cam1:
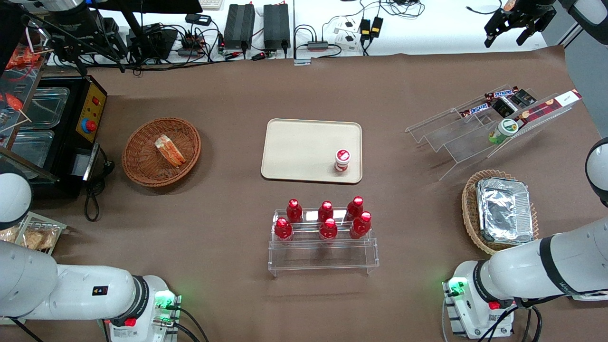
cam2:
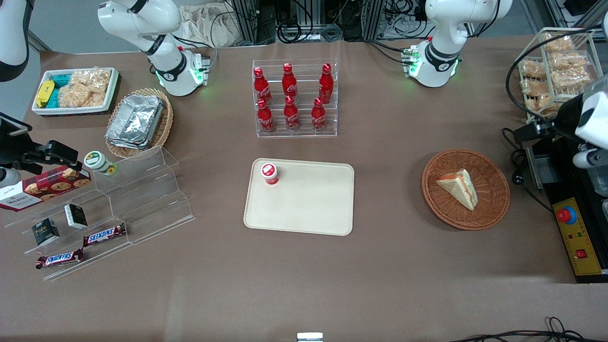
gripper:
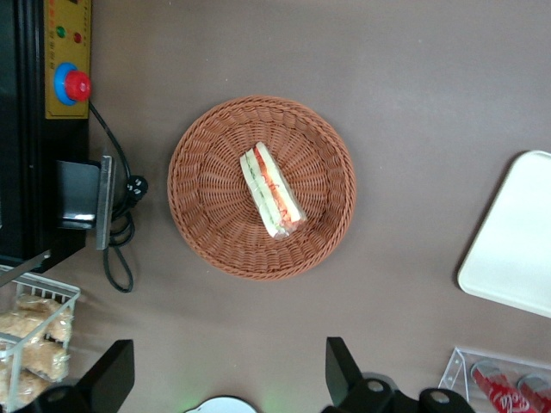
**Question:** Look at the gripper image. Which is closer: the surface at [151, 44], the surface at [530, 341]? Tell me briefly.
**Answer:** The surface at [151, 44] is in front.

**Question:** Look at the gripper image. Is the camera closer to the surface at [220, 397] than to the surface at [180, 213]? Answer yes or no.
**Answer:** No

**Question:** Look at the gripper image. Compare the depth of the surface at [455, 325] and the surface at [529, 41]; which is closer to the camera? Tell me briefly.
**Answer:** I'd say the surface at [529, 41].

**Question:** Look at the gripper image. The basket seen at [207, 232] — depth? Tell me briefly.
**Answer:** Its depth is about 567 millimeters.

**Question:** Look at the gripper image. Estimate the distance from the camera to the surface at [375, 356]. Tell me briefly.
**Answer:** Approximately 650 millimeters.

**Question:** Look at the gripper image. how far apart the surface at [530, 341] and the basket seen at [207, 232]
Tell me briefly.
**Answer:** About 635 millimeters.

